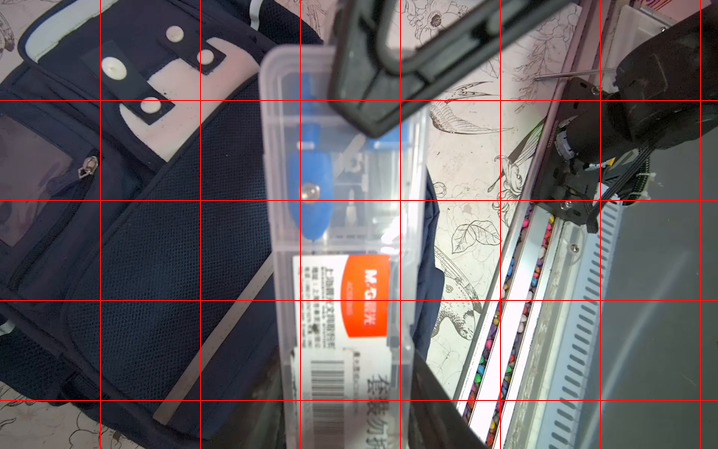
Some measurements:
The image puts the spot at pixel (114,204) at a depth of 177 millimetres.
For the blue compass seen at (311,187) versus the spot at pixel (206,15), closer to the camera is the blue compass seen at (311,187).
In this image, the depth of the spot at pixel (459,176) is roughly 317 millimetres.
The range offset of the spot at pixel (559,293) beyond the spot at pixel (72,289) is 129 millimetres.
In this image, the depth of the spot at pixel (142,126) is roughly 192 millimetres.
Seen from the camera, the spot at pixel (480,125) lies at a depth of 337 millimetres.
